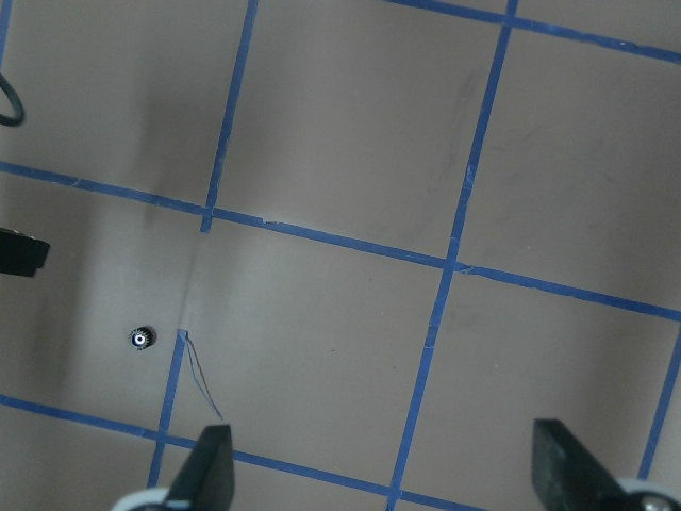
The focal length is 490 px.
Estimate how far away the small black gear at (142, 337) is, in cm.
47.2
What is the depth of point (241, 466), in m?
0.514
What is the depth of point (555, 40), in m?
0.471
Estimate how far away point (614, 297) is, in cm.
48.5
